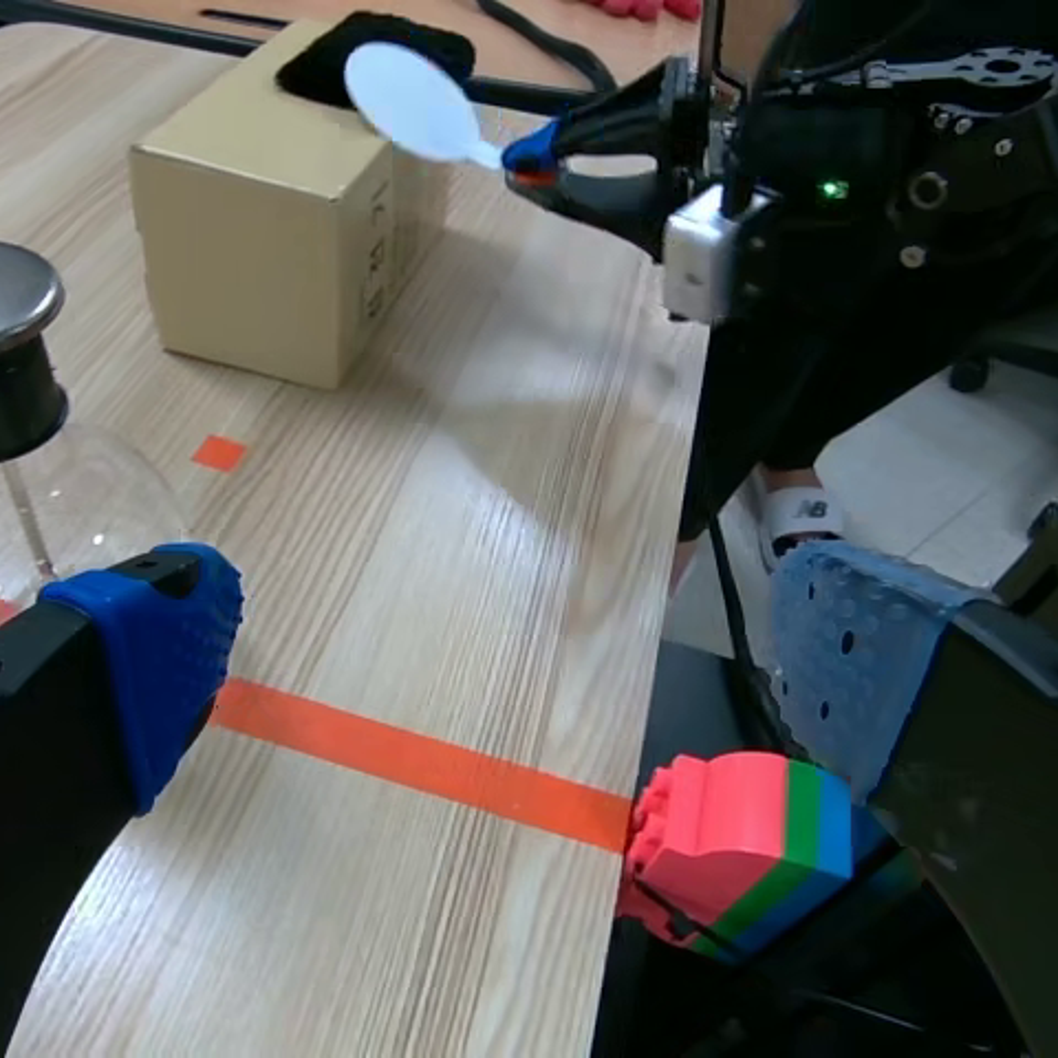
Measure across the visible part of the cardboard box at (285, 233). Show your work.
Physical size ~ 12.9 cm
Edges: (180, 109), (369, 333)
Size in the image = sqrt((369 - 180)**2 + (333 - 109)**2) = 293 px
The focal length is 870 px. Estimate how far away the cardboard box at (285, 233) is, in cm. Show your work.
Depth = focal length * physical size / size in the image = 870 * 12.9 / 293 = 38.3 cm
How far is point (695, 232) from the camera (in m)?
0.316
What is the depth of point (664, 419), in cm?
43.1
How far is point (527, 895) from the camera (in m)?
0.274
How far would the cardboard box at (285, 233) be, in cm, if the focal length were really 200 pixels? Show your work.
Depth = focal length * physical size / size in the image = 200 * 12.9 / 293 = 8.8 cm
